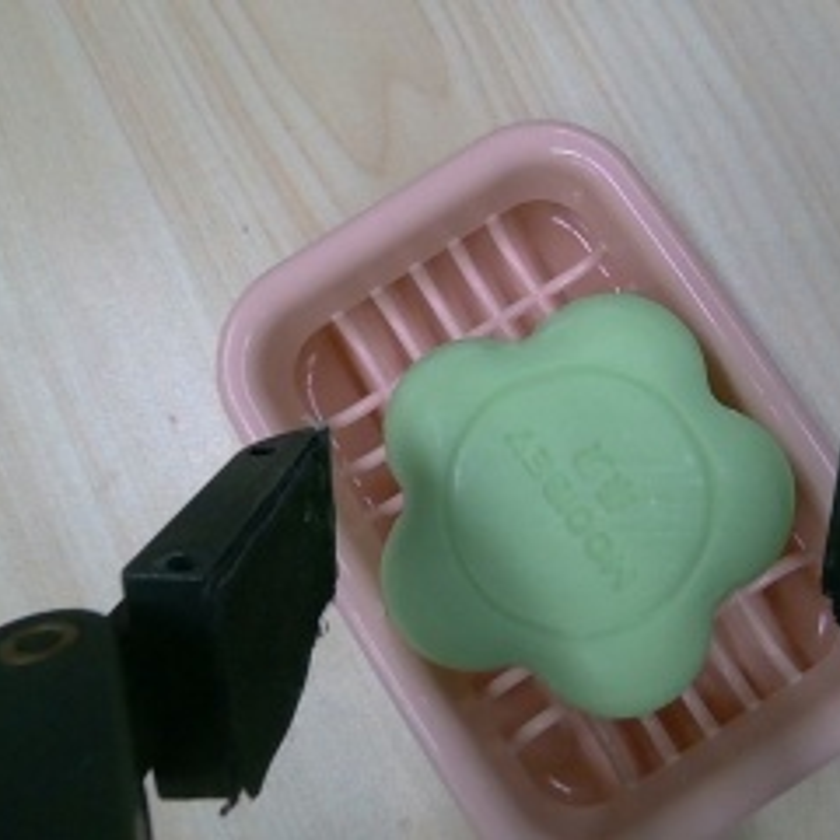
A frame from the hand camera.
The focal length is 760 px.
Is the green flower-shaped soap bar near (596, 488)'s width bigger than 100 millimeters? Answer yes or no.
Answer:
no
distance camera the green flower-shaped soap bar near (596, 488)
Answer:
11.3 centimeters
